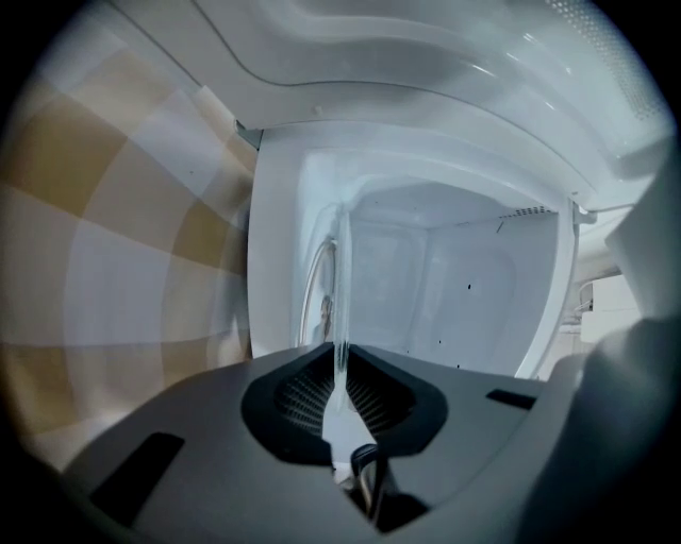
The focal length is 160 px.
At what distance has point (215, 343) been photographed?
7.6 centimetres

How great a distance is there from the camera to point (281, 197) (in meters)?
0.077

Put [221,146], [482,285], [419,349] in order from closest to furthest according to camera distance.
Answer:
1. [221,146]
2. [482,285]
3. [419,349]

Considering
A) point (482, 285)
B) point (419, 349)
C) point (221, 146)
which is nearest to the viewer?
point (221, 146)

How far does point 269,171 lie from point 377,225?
25.9 cm

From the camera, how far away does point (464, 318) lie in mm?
180

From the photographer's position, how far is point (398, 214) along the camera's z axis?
0.833ft

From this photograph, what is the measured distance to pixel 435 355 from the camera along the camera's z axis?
226mm

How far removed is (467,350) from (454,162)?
0.700 ft

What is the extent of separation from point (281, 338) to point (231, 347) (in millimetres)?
36

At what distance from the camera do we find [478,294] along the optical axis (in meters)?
0.161

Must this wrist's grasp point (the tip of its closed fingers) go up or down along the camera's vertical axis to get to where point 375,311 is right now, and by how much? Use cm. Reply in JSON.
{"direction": "down", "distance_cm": 3.7}

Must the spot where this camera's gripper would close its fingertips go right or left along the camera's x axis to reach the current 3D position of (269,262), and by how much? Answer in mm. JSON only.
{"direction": "left", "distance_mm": 48}

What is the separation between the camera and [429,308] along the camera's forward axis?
27.2 cm

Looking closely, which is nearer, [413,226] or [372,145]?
[372,145]

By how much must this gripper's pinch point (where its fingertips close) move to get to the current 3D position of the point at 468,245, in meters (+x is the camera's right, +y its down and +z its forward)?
(0.160, -0.085, 0.072)

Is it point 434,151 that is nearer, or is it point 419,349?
point 434,151

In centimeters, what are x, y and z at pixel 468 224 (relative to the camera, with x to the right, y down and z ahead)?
(16.9, -6.1, 18.0)

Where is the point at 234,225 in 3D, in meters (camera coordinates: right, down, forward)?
(-0.067, -0.027, 0.086)

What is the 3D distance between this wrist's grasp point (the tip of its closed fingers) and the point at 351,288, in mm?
216

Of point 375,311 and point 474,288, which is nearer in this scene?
point 474,288

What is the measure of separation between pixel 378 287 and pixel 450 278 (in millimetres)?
141

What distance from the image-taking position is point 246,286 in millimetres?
105

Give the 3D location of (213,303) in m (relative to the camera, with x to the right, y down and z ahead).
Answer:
(-0.073, 0.019, 0.076)

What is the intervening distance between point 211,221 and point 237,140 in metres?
0.051

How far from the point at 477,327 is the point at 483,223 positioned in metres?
0.126

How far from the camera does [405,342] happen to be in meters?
0.324
